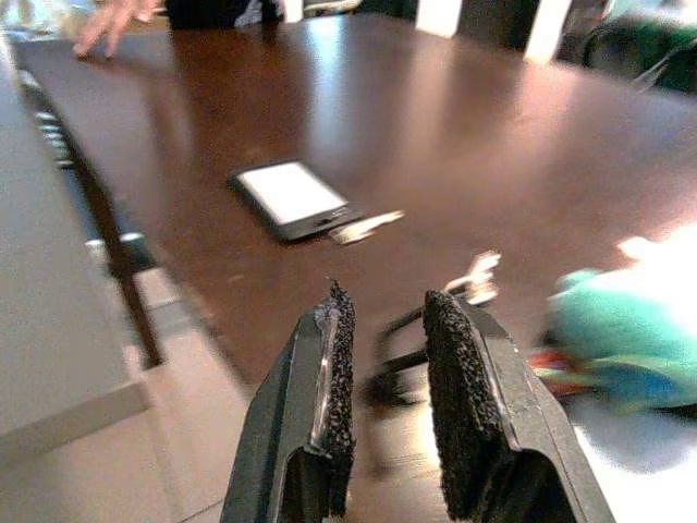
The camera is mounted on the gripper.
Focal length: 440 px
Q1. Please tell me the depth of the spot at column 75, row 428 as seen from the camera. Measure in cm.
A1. approx. 88.5 centimeters

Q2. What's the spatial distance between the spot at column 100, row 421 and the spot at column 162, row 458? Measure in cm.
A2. approx. 16.4 centimeters

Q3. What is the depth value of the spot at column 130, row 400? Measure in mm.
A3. approx. 911 millimeters

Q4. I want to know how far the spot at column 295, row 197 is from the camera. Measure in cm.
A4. approx. 34.3 centimeters

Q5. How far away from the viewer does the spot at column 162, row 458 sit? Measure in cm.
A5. approx. 85.5 centimeters

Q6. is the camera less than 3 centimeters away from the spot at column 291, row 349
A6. no

